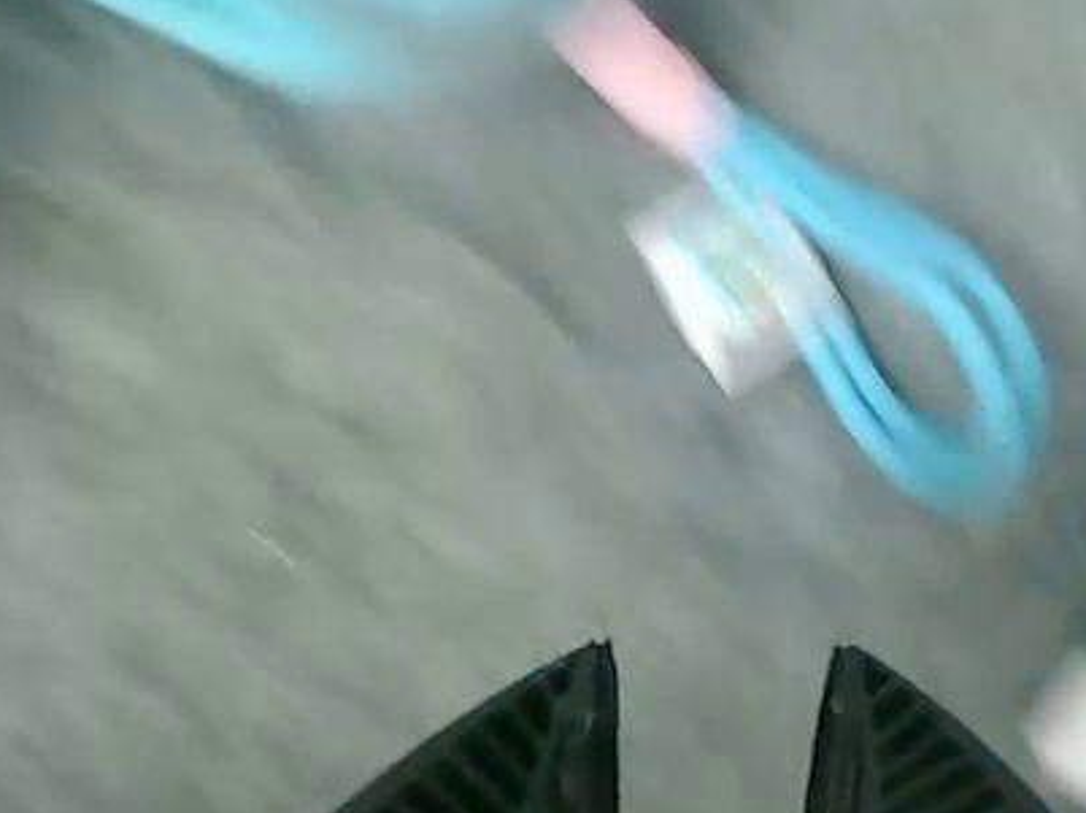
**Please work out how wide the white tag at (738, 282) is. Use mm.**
38mm wide.

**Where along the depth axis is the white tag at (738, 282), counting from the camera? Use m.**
That's 0.233m.

